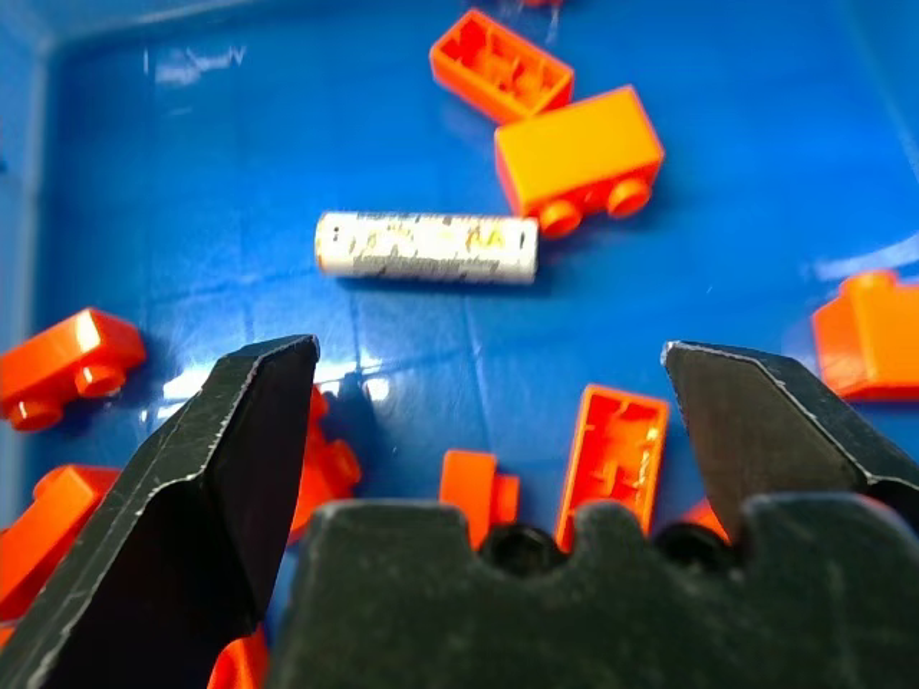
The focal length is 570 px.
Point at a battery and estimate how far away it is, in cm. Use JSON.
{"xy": [359, 244], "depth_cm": 14.2}
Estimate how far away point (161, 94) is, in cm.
17.8
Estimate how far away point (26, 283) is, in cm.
15.6
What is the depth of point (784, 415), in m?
0.071
